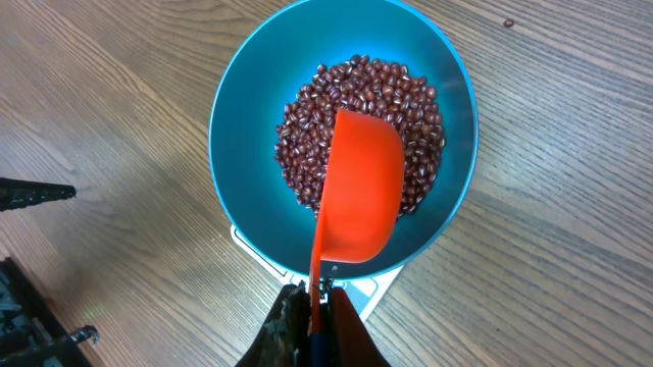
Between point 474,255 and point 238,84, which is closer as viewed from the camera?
point 238,84

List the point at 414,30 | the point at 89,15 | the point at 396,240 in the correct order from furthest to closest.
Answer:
1. the point at 89,15
2. the point at 396,240
3. the point at 414,30

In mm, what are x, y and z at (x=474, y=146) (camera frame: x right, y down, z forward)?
(73, -17, 158)

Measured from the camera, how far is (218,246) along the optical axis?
13.88 inches

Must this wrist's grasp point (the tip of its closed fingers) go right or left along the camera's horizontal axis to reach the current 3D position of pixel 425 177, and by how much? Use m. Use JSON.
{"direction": "right", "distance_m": 0.067}

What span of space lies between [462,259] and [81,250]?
47.8 centimetres

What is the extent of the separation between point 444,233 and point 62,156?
1.653ft

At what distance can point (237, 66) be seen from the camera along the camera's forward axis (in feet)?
0.710

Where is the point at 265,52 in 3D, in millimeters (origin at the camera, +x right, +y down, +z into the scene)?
(-39, -87, 221)

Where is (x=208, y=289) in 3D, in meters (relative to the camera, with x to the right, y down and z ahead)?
(-0.125, 0.117, 0.360)

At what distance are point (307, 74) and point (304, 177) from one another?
0.078 metres

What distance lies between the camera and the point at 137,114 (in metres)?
0.396

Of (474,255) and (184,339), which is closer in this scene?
(474,255)

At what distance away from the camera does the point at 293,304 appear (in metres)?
0.077

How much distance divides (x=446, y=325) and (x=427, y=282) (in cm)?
3.7

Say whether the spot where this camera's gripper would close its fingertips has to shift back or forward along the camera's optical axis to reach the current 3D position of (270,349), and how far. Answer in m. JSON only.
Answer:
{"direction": "back", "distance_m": 0.036}

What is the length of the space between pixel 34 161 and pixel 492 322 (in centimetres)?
61.7

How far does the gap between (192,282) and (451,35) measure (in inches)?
13.94

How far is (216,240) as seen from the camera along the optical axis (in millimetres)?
353

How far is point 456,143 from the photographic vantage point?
201 mm

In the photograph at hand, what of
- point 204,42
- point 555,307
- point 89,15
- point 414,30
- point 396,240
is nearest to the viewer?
point 414,30

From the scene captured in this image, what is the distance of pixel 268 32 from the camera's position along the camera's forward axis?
208 mm

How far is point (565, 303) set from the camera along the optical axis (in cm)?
23.3

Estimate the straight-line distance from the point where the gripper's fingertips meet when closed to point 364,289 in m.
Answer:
0.186

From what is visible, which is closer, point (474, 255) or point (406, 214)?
point (406, 214)

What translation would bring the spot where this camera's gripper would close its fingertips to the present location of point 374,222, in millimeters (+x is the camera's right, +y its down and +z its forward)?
(17, -22, 11)

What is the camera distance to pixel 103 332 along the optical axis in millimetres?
432
